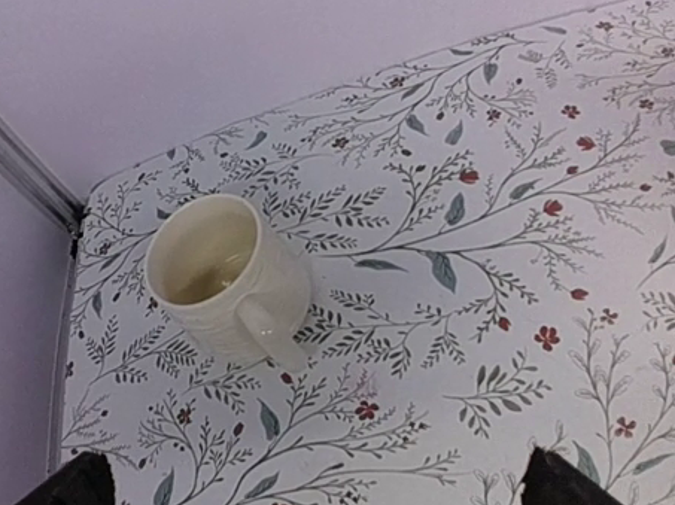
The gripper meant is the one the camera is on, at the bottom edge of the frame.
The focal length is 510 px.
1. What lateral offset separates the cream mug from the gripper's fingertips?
76 mm left
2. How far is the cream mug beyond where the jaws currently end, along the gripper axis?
277 mm
